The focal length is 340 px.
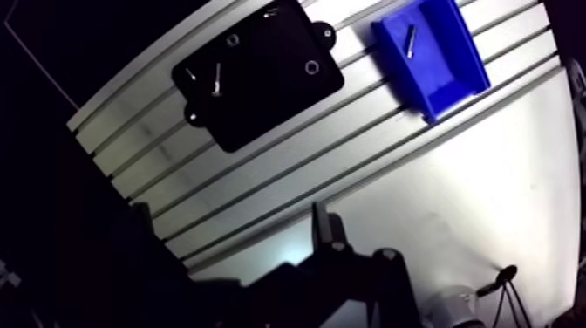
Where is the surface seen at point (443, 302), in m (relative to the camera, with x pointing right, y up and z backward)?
(0.318, -0.267, -0.602)

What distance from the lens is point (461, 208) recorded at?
1.756 feet

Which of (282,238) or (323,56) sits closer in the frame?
(323,56)

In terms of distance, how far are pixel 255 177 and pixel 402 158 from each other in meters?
0.233

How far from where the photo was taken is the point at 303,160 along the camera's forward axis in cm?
51.0

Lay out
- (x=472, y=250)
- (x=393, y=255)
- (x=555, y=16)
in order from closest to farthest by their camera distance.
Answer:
(x=393, y=255) → (x=555, y=16) → (x=472, y=250)

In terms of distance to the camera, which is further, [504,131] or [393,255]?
[504,131]

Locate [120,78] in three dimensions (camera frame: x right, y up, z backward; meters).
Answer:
(-0.254, 0.142, -0.443)

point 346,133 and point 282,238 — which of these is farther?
point 282,238

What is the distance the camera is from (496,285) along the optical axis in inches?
24.25

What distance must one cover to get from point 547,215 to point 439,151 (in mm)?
337

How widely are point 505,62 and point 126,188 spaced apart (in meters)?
0.665

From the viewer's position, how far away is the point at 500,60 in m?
0.433

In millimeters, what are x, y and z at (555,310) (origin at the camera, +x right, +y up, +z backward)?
(790, -408, -698)

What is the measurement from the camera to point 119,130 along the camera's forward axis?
48.5cm

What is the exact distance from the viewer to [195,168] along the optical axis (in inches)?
20.00

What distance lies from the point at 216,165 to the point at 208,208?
0.265 feet

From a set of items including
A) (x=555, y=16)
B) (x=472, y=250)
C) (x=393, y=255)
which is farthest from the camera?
(x=472, y=250)

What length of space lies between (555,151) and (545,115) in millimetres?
87

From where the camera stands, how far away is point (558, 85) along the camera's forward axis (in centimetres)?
43.4

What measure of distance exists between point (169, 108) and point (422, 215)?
445 mm

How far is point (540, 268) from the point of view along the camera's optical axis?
0.613 meters

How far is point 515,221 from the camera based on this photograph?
552mm
